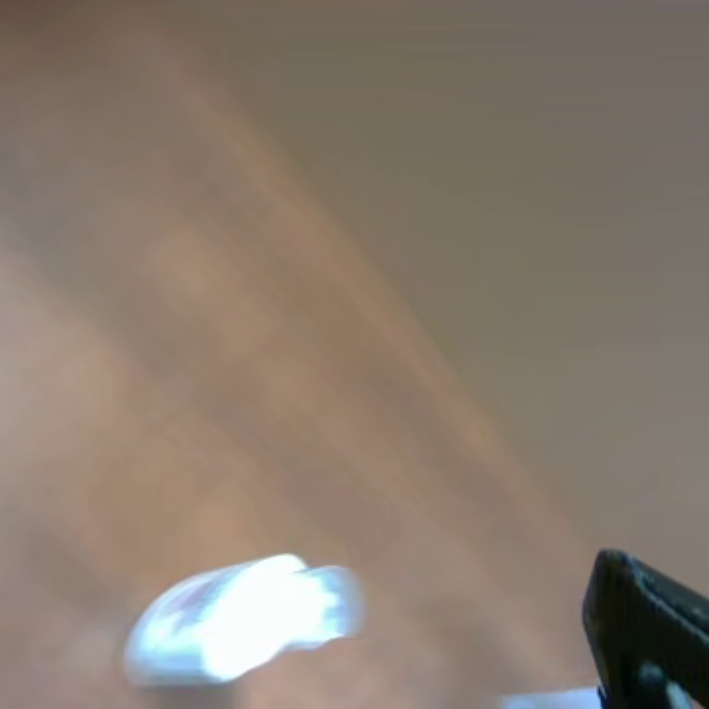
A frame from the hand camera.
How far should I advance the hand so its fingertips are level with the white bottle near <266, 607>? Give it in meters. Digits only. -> 0.141
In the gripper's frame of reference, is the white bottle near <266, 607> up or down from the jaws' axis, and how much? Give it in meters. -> down 0.159
